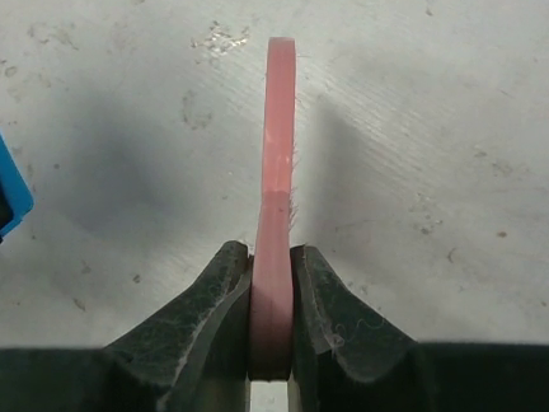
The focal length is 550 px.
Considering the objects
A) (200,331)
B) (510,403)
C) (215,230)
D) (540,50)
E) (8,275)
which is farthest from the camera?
(8,275)

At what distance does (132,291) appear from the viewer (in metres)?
0.355

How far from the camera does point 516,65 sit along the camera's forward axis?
0.987 ft

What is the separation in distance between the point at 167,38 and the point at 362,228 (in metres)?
0.173

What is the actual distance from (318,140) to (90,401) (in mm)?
301

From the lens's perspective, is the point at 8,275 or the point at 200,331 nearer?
the point at 200,331

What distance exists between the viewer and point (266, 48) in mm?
336

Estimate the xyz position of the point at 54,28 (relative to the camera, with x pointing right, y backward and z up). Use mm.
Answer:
(-150, -372, 121)

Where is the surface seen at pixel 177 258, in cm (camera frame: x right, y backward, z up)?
(-6.1, -34.8, -3.3)

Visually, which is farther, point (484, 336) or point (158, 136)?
point (158, 136)

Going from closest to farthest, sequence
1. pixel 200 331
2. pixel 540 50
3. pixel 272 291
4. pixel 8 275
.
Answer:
1. pixel 200 331
2. pixel 272 291
3. pixel 540 50
4. pixel 8 275

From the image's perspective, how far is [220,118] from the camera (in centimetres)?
34.2

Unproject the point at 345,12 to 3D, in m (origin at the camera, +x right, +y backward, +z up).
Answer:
(0.042, -0.324, 0.115)

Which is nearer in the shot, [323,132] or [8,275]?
[323,132]

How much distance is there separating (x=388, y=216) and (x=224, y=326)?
0.787 feet

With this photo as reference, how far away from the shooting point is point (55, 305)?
368 mm

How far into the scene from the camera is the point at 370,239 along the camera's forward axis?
1.047ft

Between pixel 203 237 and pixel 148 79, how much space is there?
10.8cm

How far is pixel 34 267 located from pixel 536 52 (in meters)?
0.338

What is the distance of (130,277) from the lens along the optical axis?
355 millimetres

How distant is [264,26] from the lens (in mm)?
336

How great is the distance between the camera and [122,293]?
1.169ft

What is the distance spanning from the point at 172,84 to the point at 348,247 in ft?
0.495
